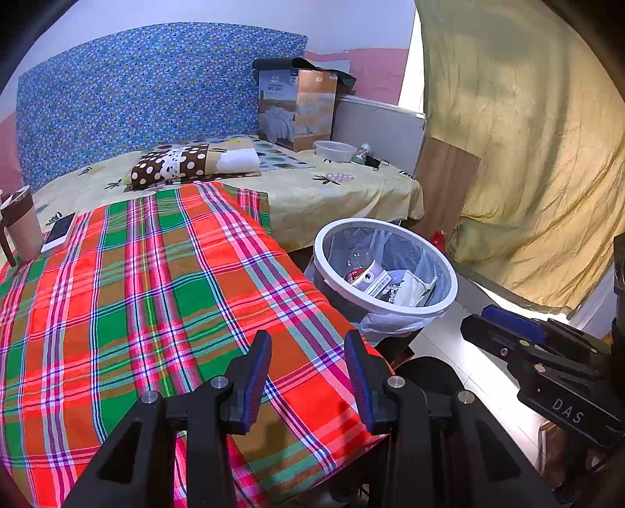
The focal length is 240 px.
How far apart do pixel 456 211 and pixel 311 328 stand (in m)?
1.038

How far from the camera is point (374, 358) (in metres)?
0.093

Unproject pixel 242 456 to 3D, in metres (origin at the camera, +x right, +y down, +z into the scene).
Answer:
(-0.047, 0.128, 0.129)

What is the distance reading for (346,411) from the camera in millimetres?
170

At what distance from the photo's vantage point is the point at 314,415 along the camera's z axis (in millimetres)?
166

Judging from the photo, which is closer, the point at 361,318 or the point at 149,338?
the point at 149,338

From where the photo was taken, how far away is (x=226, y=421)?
0.062m

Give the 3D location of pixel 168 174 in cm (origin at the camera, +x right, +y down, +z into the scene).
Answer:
(-47.6, -33.5, 66.3)

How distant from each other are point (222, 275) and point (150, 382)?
0.154 meters

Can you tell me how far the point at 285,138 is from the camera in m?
1.212

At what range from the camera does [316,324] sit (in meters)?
0.243

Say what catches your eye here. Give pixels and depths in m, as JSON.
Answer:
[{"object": "plaid-clothed table", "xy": [156, 296], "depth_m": 0.235}]

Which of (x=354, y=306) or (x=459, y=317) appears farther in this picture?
(x=459, y=317)

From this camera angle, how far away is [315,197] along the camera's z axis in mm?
745

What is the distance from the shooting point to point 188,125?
110.1 cm

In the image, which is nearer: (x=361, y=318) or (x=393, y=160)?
(x=361, y=318)

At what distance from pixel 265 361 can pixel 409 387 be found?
61 millimetres

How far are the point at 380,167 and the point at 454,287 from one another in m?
0.973
